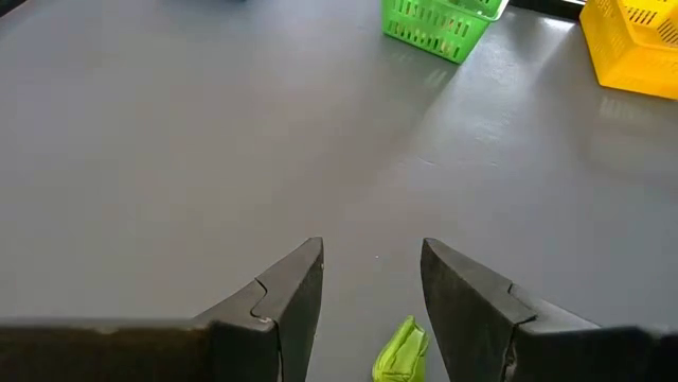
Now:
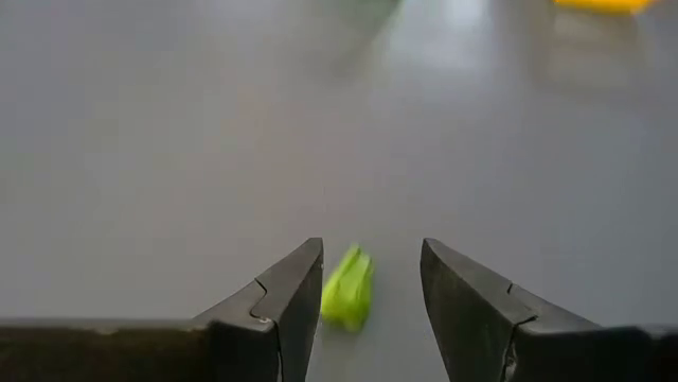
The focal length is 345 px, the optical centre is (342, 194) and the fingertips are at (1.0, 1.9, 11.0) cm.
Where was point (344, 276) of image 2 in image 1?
[400, 347]
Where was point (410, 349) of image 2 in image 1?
out of view
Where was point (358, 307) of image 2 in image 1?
[413, 378]
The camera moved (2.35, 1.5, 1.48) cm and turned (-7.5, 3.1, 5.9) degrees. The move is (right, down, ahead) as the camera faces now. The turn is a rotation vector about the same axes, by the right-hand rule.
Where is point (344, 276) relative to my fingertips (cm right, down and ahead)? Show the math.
Same point in image 1: (400, 347)
Lens distortion: small
Corrected for the turn = (400, 347) rotated by (7.5, -3.1, -5.9) degrees = (391, 289)
Parallax in x = 391 − 344 = 47 px
Pixels from centre = 391 − 342 = 49 px
Depth = (focal length × move right − pixels from centre × move ahead) / parallax = (345 × 2.35 − 49 × 1.48) / 47 = (810.75 − 72.52) / 47 = 738.23 / 47 = 15.7 cm
Right of the camera = (x − centre x) × depth / focal length = (344 − 342) × 15.7 / 345 = 0.1 cm
Down from the camera = (y − centre y) × depth / focal length = (276 − 194) × 15.7 / 345 = 3.7 cm
From the fingertips = (right, down, depth) − fingertips = (0.1, 3.7, 15.7) − (1.0, 1.9, 11.0) = (-0.9, 1.8, 4.7) cm
Between the fingers? no
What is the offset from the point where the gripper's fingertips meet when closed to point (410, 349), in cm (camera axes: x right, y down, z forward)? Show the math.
Same point in image 1: out of view, so can't triangulate
Estimated depth ≈ 16.5 cm
Right of the camera = (x − centre x) × depth / focal length = (410 − 342) × 16.5 / 345 = 3.3 cm
Down from the camera = (y − centre y) × depth / focal length = (349 − 194) × 16.5 / 345 = 7.4 cm
From the fingertips = (right, down, depth) − fingertips = (3.3, 7.4, 16.5) − (1.0, 1.9, 11.0) = (2.3, 5.5, 5.5) cm
Between the fingers? no
